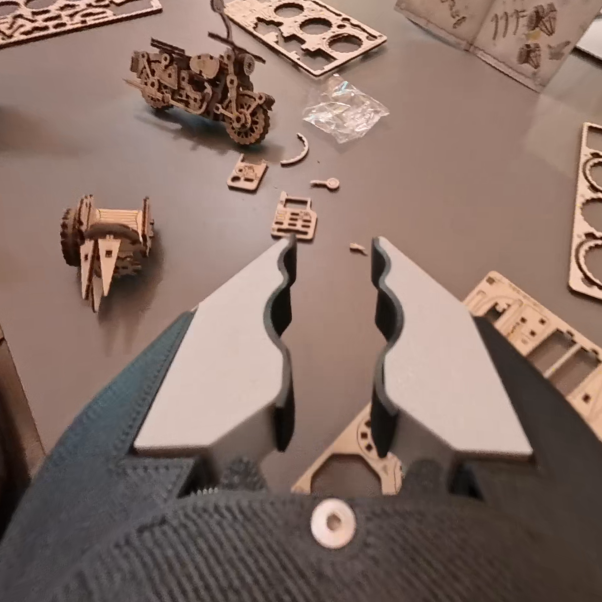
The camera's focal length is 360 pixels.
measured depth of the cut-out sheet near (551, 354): 19 cm.
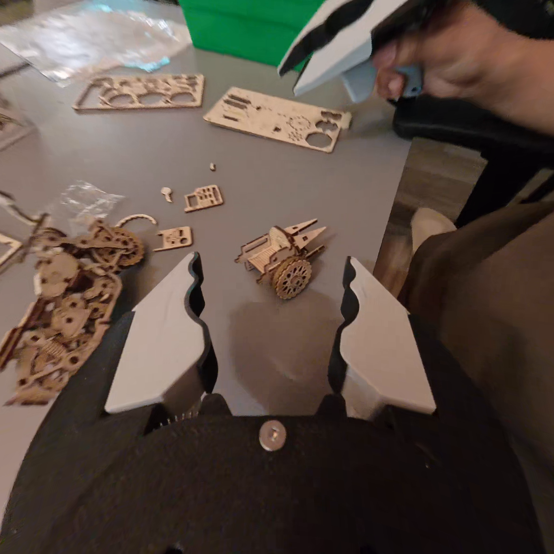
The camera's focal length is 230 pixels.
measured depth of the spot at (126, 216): 22 cm.
